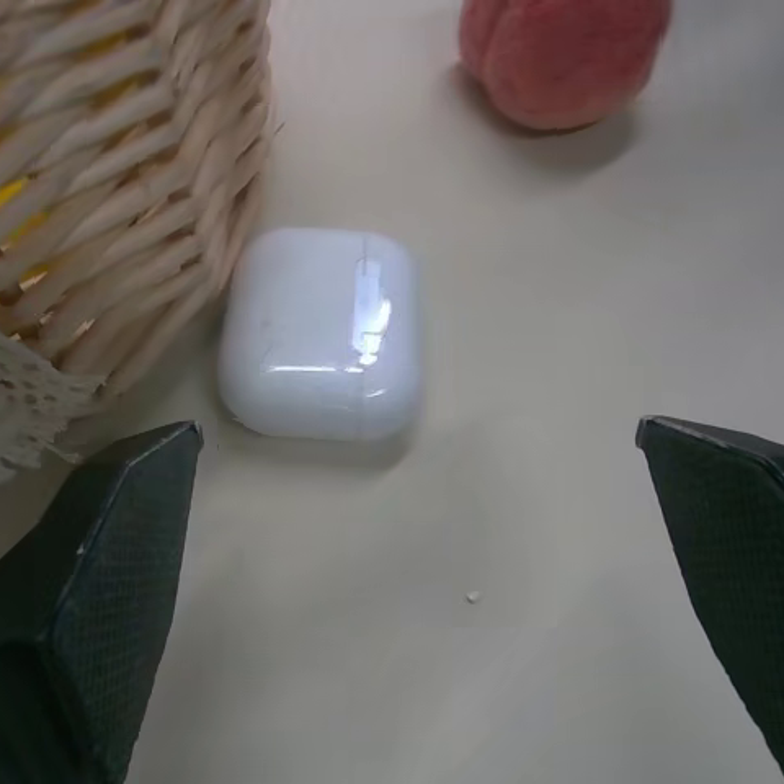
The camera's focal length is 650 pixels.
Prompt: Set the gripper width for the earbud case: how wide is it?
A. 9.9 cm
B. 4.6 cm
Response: B.

